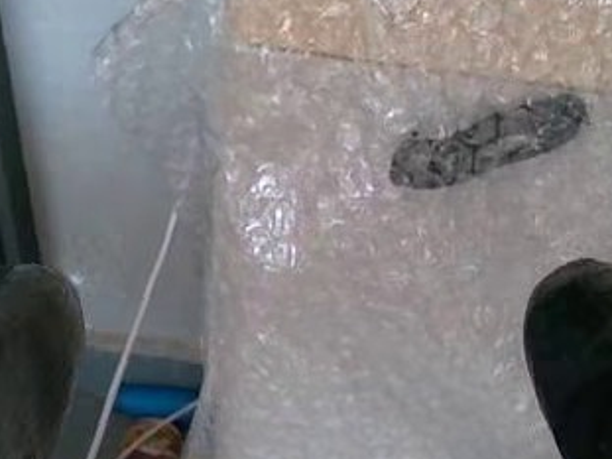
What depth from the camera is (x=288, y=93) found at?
0.237m

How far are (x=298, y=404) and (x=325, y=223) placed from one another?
8.1 centimetres

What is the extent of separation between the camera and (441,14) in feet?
0.720

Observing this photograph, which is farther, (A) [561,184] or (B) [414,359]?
(B) [414,359]

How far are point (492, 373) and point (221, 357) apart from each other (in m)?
0.100

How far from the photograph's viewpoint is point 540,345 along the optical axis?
102mm

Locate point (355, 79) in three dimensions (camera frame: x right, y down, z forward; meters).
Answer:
(0.014, -0.042, 0.231)

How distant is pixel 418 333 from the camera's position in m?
0.266

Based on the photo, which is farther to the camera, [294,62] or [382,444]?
[382,444]

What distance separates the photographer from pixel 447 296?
0.845 feet

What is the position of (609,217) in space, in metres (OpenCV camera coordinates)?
(0.088, -0.003, 0.237)

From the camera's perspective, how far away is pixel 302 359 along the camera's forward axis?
283 mm

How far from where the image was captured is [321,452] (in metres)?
0.306

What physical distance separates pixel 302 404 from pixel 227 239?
7.2 cm

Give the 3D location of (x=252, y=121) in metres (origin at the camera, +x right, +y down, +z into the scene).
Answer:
(-0.017, -0.033, 0.245)

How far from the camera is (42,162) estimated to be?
918 millimetres

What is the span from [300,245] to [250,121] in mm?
43

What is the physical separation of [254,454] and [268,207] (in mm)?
118

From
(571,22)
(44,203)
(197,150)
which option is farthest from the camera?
(44,203)

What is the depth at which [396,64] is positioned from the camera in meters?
0.226

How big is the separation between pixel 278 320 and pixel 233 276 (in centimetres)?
2.2

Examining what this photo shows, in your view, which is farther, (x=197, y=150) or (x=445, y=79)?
(x=197, y=150)

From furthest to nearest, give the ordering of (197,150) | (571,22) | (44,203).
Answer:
(44,203) > (197,150) > (571,22)
